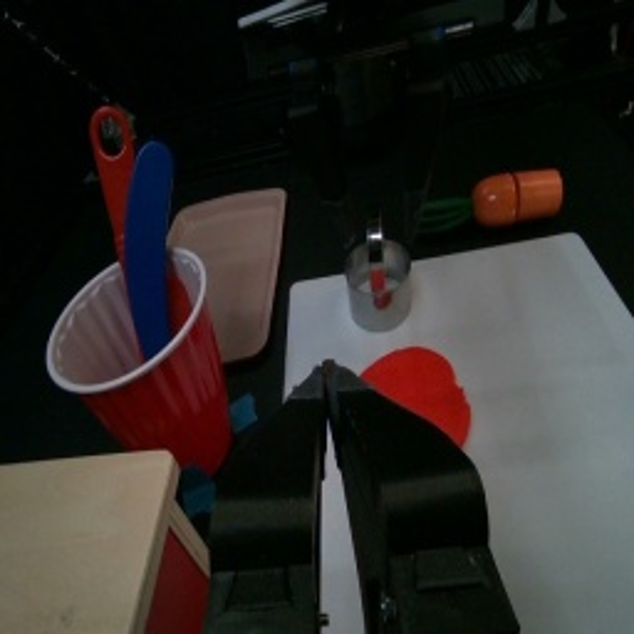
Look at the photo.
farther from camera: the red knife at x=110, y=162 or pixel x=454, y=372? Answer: Farther: pixel x=454, y=372
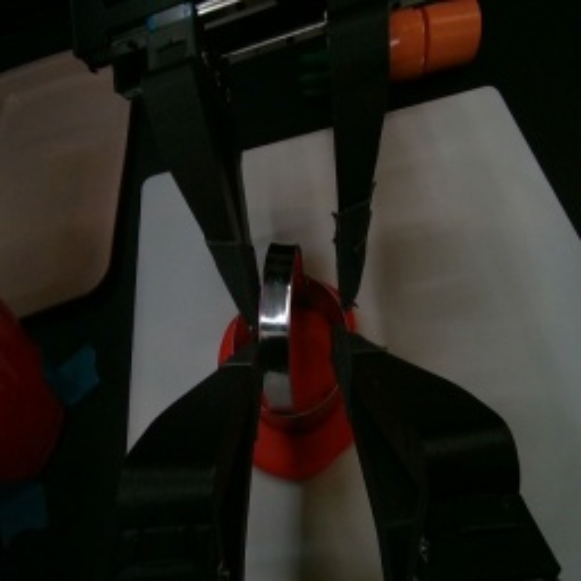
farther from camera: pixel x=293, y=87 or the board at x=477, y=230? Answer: Farther: pixel x=293, y=87
